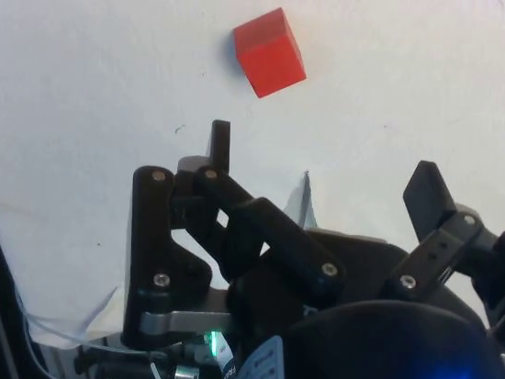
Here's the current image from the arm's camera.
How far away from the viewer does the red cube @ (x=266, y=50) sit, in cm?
Roughly 48.8 centimetres

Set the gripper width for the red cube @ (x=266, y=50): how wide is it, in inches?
Roughly 2.0 inches

